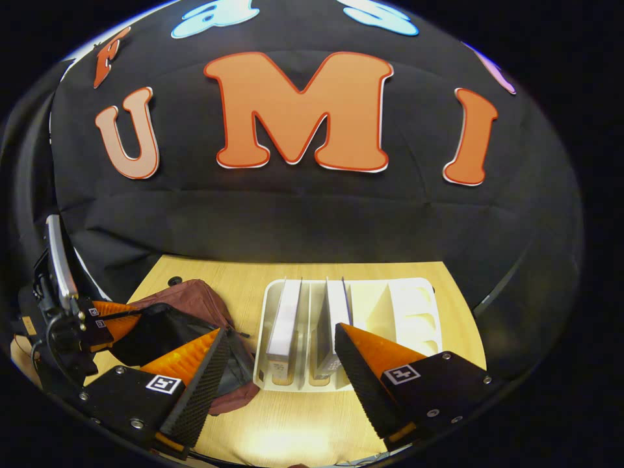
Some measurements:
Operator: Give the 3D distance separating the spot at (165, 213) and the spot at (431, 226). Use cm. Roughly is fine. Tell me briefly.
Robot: 80 cm
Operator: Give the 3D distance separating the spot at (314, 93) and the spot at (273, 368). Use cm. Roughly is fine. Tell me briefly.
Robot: 54 cm
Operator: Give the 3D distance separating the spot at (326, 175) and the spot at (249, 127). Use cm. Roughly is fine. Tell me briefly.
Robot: 20 cm
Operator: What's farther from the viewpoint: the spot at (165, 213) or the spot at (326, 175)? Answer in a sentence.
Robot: The spot at (165, 213), it's more distant.
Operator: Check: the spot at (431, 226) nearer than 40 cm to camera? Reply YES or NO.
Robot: NO
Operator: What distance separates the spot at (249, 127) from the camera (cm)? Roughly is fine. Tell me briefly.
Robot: Around 36 cm.
